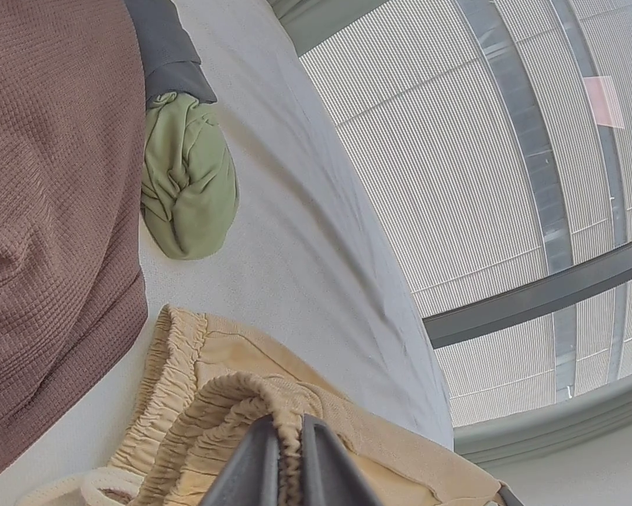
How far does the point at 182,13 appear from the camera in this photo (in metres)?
0.31

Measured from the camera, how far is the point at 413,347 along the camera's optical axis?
0.88 metres

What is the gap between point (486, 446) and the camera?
1.46 m

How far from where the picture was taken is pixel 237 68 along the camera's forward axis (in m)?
0.41

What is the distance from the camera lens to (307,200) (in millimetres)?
444

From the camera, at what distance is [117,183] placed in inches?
5.61

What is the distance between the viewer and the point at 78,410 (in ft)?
0.36

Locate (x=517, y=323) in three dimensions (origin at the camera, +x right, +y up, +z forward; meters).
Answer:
(0.946, -0.320, 1.265)

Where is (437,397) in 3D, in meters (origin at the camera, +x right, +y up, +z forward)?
(0.474, -0.544, 1.057)

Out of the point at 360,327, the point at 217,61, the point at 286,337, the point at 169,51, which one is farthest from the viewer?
the point at 360,327

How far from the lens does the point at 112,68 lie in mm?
134

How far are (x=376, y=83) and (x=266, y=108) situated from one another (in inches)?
30.38

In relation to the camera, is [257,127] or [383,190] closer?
[257,127]

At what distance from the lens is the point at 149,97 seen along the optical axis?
173 mm

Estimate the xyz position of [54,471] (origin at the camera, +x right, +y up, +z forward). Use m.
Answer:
(-0.115, -0.099, 0.086)

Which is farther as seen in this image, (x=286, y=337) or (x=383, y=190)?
(x=383, y=190)

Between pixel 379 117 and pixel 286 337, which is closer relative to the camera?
pixel 286 337

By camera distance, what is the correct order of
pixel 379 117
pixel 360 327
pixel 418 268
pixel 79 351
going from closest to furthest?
pixel 79 351 → pixel 360 327 → pixel 379 117 → pixel 418 268

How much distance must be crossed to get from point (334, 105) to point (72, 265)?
46.04 inches

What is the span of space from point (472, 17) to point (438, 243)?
0.91m

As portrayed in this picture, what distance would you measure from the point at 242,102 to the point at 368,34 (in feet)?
2.87

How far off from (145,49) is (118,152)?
0.295ft

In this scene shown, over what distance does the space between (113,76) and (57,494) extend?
0.22 metres
